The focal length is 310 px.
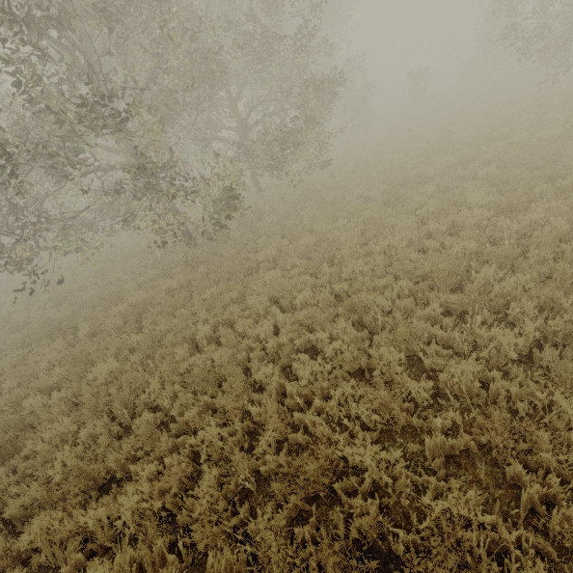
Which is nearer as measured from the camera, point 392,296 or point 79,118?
point 392,296

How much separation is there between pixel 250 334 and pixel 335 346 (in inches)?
83.8

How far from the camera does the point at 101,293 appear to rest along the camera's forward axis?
1302 centimetres

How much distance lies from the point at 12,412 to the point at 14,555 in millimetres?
4558

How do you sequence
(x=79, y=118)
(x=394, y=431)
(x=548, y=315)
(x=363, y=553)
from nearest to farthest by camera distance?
(x=363, y=553), (x=394, y=431), (x=548, y=315), (x=79, y=118)

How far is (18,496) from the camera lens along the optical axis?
542 centimetres

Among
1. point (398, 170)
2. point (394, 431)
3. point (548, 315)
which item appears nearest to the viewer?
point (394, 431)

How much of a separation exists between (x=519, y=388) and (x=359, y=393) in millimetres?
2220

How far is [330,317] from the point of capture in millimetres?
6435

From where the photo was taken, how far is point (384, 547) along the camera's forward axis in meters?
2.99

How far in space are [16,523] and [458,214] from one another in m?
11.1

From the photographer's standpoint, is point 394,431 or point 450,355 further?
point 450,355

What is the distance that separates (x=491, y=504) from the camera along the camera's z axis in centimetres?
323

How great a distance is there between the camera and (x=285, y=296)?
25.6 ft

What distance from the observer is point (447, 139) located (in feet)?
47.3

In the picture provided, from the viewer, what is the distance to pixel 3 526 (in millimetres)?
4791

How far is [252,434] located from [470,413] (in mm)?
3212

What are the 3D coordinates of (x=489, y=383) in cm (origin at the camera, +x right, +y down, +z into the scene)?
(291, 139, 436)

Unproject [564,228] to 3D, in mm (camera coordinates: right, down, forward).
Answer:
(5233, -1092, 5807)

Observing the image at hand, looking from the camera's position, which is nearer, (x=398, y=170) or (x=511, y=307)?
(x=511, y=307)

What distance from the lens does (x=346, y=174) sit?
15.5 meters

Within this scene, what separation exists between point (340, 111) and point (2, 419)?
28578 mm

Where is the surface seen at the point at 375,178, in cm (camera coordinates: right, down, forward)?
(365, -438, 1273)
